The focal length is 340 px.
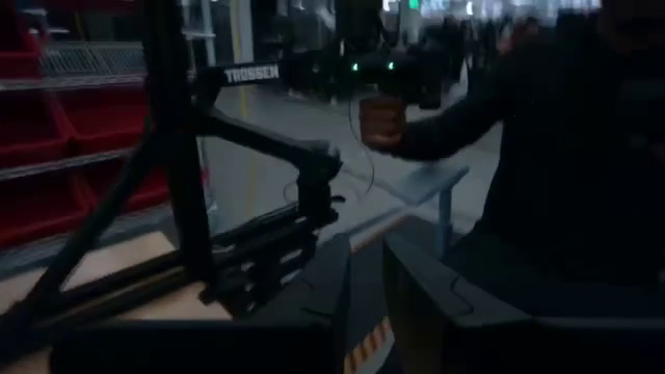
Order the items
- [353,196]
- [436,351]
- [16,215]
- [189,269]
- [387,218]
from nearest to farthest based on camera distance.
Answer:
[436,351] → [189,269] → [16,215] → [387,218] → [353,196]

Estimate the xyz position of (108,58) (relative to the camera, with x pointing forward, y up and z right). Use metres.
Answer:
(2.083, 0.819, -1.416)

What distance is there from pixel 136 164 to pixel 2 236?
1.49 metres

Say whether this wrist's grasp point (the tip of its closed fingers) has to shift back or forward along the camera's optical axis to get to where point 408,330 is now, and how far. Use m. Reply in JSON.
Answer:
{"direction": "back", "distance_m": 0.030}

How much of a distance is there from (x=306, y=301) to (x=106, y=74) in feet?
8.20

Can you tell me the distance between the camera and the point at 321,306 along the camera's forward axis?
0.06 m

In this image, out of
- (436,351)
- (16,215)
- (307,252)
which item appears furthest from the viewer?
(16,215)

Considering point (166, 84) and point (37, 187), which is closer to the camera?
point (166, 84)

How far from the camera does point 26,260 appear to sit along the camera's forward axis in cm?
137.3

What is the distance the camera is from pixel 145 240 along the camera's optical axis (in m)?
0.59

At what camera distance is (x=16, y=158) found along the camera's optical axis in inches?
54.47

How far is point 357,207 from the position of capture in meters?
2.46

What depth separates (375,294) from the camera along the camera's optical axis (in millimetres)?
1529

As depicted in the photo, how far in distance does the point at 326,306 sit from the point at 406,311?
28 mm

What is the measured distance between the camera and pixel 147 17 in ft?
1.09

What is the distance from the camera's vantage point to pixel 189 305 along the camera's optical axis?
0.45 meters

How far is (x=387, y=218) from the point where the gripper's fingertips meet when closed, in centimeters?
218.8

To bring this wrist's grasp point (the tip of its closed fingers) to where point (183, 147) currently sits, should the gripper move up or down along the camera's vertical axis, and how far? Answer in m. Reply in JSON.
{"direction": "up", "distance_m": 0.071}

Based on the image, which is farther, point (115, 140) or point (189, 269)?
point (115, 140)

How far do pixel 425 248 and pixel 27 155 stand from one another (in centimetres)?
193.7

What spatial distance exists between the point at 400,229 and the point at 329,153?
1618mm

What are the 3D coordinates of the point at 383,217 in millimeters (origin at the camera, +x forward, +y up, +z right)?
(2282, -191, 333)

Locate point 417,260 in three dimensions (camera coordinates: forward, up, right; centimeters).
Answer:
(8.3, -1.8, 2.0)

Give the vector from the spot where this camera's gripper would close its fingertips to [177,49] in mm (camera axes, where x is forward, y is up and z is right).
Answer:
(248, 169, -179)

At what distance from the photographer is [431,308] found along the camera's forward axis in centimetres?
6.5

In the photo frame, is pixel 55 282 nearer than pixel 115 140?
Yes

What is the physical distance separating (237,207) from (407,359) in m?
2.22
